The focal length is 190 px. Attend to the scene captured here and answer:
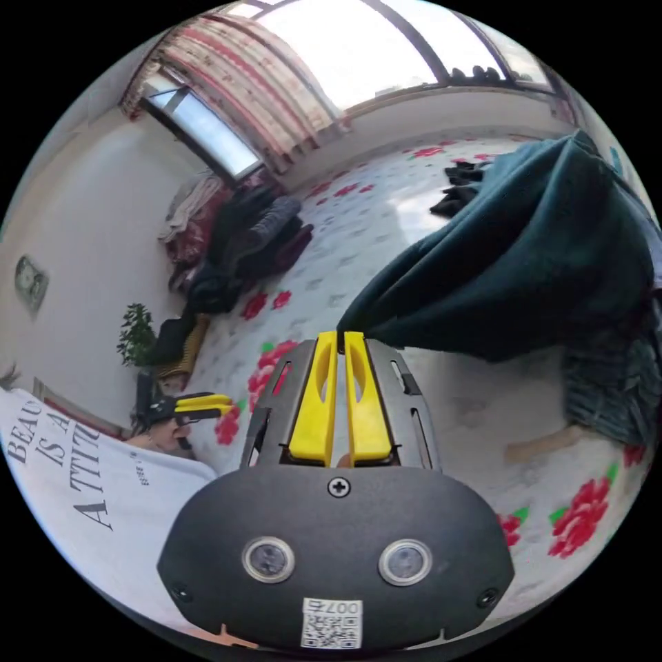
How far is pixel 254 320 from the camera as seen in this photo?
77.5cm

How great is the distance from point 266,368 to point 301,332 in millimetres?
160

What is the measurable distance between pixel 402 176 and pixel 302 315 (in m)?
0.970

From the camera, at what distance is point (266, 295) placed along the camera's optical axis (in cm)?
82.3

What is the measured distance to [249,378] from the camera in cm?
60.0

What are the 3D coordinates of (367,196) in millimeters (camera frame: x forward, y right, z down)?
(857, 190, -741)

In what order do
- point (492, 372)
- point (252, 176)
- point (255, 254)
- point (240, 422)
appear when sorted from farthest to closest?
point (252, 176) → point (255, 254) → point (240, 422) → point (492, 372)

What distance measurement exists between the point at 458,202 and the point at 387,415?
718mm

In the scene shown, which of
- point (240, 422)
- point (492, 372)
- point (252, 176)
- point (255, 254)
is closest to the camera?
point (492, 372)

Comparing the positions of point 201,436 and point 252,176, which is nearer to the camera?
point 201,436

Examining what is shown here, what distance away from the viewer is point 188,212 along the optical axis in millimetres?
1206

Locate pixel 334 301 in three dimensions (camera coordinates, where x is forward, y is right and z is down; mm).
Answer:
(562, 8, -104)

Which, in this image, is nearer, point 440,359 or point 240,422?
point 440,359

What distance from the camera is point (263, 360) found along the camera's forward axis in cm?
60.7

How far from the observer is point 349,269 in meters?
0.605

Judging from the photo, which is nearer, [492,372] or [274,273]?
[492,372]

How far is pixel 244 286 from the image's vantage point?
103.1 centimetres

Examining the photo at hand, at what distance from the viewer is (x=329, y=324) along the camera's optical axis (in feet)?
1.720

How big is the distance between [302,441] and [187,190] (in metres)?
2.358

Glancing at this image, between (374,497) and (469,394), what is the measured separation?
0.326 metres

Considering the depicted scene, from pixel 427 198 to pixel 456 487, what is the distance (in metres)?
0.890

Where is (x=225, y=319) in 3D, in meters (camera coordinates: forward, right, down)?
(0.963, -0.576, -0.095)

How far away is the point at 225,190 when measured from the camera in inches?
55.60
